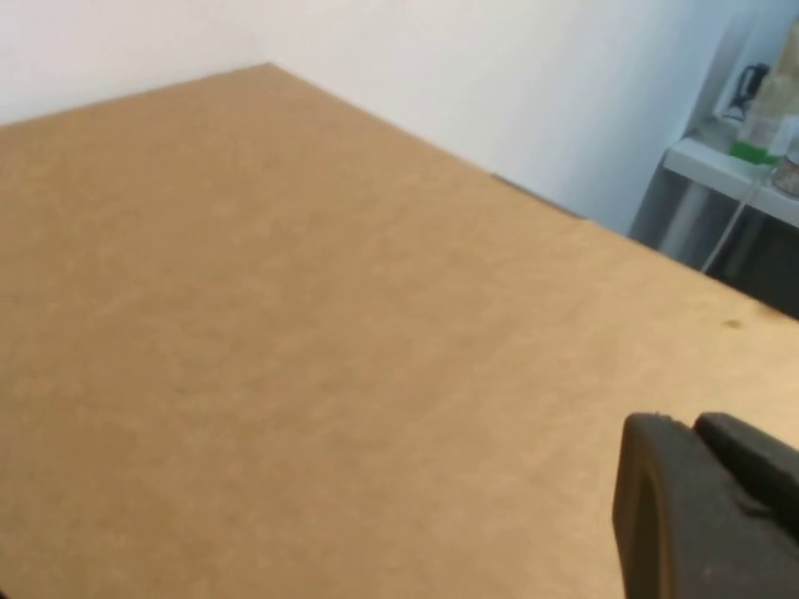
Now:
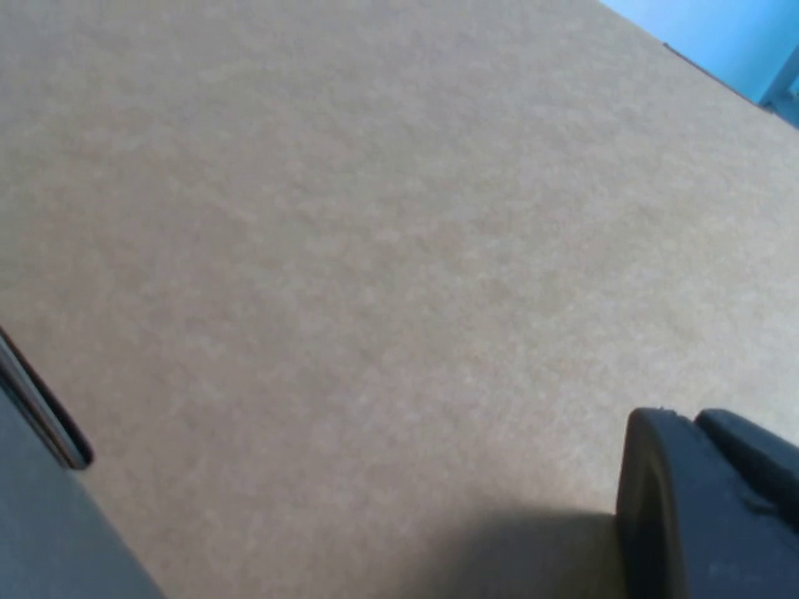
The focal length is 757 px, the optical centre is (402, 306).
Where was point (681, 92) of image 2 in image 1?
[502, 220]
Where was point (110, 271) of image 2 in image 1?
[39, 496]
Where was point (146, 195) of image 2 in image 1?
[61, 428]
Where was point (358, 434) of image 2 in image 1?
[226, 583]
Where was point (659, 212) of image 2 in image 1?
[474, 339]
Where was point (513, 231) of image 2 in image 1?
[351, 385]
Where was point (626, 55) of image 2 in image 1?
[456, 195]
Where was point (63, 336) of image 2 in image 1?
[9, 554]
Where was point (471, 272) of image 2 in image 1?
[316, 430]
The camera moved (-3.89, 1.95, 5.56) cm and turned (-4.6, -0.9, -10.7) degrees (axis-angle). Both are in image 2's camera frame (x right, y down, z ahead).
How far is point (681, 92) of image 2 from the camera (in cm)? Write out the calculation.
Match in image 1: (502, 220)
Lens distortion: small
Without the rotation = (502, 220) rotated by (4.6, 0.9, 10.7) degrees = (535, 179)
Disparity in x = 535 - 681 = -146 px
Pixels from centre = 535 - 402 = 133 px
Depth = (focal length * move right - pixels from centre * move ahead) / disparity = (757 * (-3.89) - 133 * 5.56) / (-146) = (-2944.73 - 739.48) / (-146) = -3684.21 / (-146) = 25.2 cm
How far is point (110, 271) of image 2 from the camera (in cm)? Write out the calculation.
Match in image 1: (39, 496)
Lens distortion: small
Without the rotation = (39, 496) rotated by (4.6, 0.9, 10.7) degrees = (35, 364)
Disparity in y = 364 - 271 = 93 px
Pixels from centre = 364 - 306 = 58 px
Depth = (focal length * move down - pixels from centre * move ahead) / disparity = (757 * 1.95 - 58 * 5.56) / 93 = (1476.15 - 322.48) / 93 = 1153.67 / 93 = 12.4 cm
